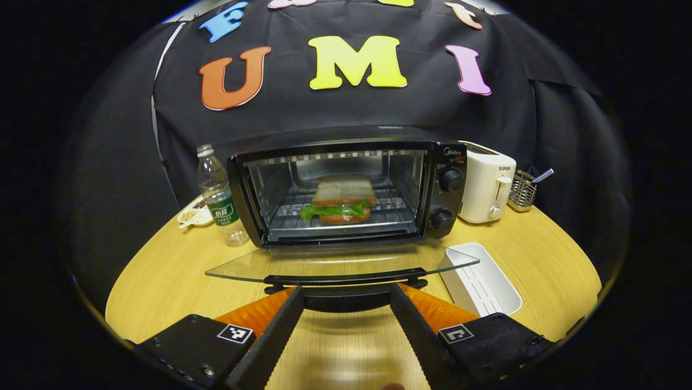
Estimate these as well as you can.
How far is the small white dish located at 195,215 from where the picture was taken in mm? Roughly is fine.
Approximately 428 millimetres
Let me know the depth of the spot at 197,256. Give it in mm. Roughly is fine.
Approximately 313 millimetres
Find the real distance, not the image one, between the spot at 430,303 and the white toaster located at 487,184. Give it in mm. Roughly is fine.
Approximately 321 millimetres
